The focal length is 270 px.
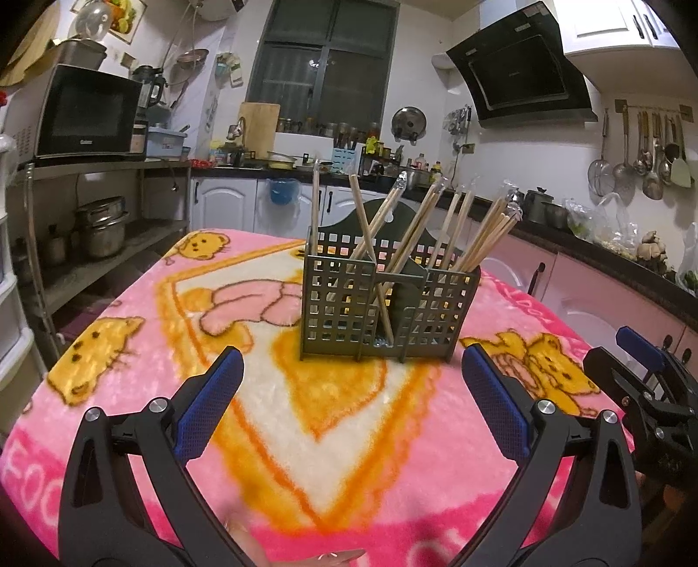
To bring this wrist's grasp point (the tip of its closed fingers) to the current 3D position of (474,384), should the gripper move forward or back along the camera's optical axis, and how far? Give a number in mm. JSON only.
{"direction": "back", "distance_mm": 38}

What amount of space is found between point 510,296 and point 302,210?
50.40 inches

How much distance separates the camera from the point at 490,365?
87mm

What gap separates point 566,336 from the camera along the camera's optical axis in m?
0.361

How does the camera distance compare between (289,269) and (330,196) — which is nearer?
(289,269)

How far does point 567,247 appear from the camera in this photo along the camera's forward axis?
1.504ft

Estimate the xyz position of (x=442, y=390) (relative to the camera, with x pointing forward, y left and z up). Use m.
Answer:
(0.241, -0.093, -0.112)

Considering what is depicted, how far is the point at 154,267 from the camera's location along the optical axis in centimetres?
40.2

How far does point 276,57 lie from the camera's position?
1.694 meters

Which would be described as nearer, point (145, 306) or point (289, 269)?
point (145, 306)

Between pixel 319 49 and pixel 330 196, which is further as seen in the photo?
pixel 319 49

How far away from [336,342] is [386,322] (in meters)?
0.058

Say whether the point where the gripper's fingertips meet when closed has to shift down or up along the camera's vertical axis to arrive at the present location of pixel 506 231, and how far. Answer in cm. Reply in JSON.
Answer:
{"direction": "up", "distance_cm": 8.0}

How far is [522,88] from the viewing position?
90.5cm

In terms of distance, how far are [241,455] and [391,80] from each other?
247.3 centimetres

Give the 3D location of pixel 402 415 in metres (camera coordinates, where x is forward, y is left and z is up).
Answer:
(0.207, -0.047, -0.118)

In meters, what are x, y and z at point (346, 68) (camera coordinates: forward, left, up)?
(1.797, 0.021, 1.794)

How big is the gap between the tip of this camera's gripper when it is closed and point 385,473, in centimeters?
10.7

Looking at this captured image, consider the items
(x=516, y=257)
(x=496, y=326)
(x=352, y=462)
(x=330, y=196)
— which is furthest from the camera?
(x=330, y=196)

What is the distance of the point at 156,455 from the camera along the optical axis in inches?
1.74

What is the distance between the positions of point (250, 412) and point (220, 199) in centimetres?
152.5

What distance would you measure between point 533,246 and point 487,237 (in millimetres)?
496

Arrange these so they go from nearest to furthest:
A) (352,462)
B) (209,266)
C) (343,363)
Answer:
1. (352,462)
2. (343,363)
3. (209,266)

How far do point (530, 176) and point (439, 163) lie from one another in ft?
3.155

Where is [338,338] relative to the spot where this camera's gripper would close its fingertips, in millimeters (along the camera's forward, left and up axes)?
(136, 10, -26)

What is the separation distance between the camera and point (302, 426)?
18.3 cm

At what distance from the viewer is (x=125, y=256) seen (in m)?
0.769
